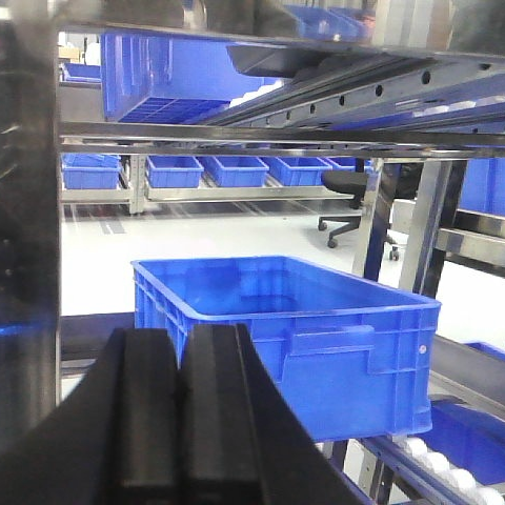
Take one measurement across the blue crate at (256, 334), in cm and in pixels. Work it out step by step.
Real size ≈ 43.9 cm
Opposite edges: (136, 299), (426, 384)
Apparent size = √((426 - 136)² + (384 - 299)²) = 302 px
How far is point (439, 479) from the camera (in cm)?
61.2
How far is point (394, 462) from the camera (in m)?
0.688
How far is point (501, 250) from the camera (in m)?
0.867
